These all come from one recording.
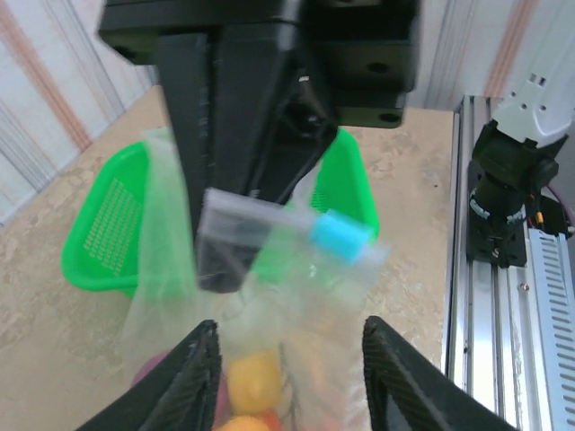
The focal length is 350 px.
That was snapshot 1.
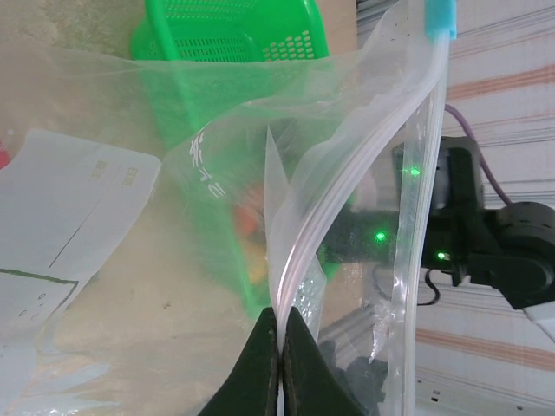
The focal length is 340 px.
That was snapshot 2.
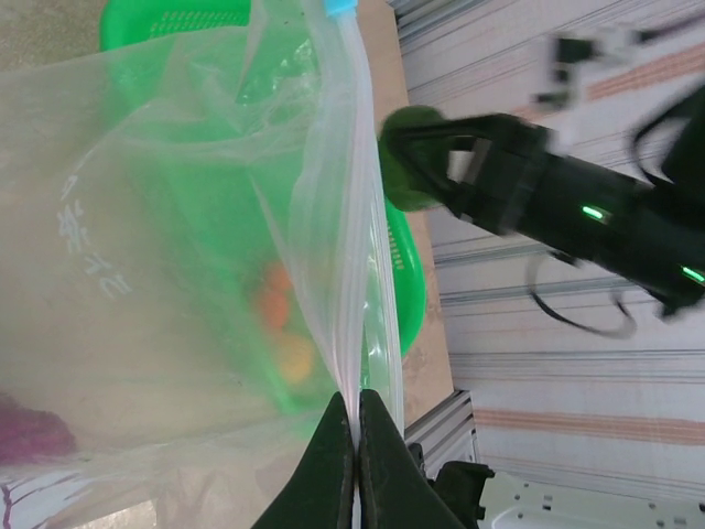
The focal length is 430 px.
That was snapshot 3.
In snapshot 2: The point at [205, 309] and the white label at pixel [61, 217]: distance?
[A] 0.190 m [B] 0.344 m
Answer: [A]
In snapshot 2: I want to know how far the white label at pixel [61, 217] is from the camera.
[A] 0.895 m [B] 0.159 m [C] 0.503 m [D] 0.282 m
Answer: [D]
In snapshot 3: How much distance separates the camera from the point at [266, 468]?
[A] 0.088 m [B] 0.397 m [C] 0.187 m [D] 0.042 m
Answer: [B]
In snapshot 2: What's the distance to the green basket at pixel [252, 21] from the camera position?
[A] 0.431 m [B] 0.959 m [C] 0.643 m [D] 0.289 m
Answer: [A]
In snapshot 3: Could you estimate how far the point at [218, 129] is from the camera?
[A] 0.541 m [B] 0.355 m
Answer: [B]
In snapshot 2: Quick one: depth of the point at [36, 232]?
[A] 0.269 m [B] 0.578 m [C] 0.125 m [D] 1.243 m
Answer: [A]
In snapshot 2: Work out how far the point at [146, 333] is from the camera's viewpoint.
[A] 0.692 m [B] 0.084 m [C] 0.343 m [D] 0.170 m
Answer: [C]
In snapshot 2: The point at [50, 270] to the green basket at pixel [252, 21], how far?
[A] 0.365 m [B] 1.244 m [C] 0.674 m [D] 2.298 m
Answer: [A]
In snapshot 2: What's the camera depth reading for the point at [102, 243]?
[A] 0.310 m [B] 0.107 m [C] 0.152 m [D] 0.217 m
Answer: [A]
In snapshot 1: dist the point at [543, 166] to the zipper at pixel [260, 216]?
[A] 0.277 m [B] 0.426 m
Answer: [B]
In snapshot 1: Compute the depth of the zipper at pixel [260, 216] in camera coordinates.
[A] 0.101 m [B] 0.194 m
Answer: [A]
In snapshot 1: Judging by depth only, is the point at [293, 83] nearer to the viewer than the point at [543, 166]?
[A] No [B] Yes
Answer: [B]
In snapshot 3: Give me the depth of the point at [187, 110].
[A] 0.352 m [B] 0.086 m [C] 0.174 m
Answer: [A]
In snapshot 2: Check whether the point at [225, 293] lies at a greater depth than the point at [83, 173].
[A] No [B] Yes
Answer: [B]
